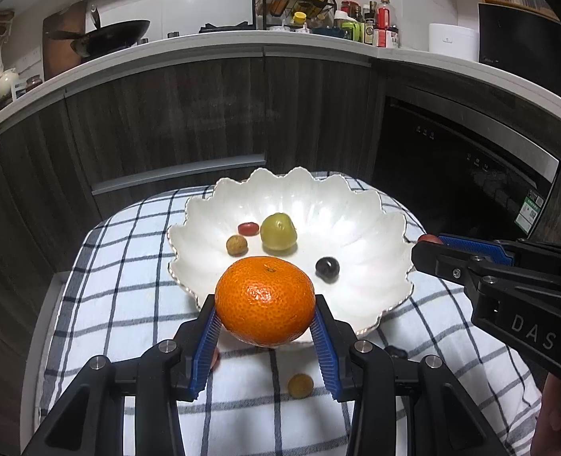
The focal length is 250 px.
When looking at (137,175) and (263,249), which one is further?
(137,175)

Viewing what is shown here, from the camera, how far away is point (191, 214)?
299 mm

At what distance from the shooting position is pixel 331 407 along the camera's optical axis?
169 millimetres

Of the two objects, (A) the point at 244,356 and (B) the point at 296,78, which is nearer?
(A) the point at 244,356

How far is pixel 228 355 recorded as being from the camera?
0.21 meters

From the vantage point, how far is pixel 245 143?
2.307 feet

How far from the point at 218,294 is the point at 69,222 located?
2.956ft

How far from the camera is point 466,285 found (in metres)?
0.08

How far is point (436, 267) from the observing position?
0.11m

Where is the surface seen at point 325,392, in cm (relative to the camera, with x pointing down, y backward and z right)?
(14.8, -18.2, 4.3)

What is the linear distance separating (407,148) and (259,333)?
74.6 centimetres

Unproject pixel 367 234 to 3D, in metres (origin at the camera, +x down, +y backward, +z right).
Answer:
(0.008, -0.324, 0.121)

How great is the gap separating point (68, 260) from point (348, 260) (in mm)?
1041

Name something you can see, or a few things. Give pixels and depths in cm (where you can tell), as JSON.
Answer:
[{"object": "checked cloth", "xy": [128, 286], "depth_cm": 26.4}, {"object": "black wok", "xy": [116, 35]}, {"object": "bowl", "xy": [347, 202], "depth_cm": 35.5}]

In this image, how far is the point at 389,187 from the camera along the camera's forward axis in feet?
2.59

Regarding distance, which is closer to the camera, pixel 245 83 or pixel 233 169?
pixel 245 83

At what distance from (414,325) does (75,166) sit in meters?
0.90

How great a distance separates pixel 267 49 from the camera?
0.54 metres
